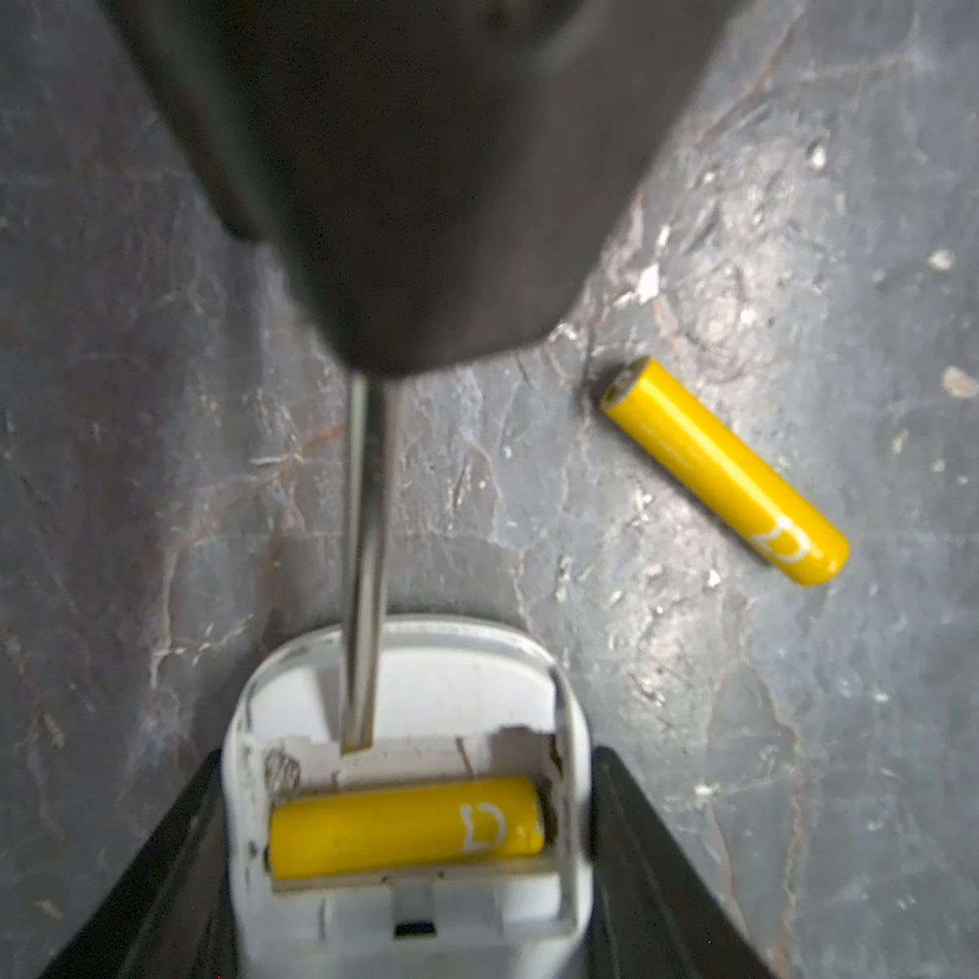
In which lateral direction, left or right, does the loose battery at pixel (x=723, y=469) sit relative to the gripper?

right

How far in front of the tool tip does the loose battery at pixel (x=723, y=469) sit along the approach axis, ignoring sideways offset, in m? Leave out the unit.

0.013

how far to the seated battery at pixel (x=404, y=826) from the fingertips
In m, please. Leave out the unit.

0.010

wrist view, how much up or down to line the jaws with the loose battery at pixel (x=723, y=469), in m?

0.051 up

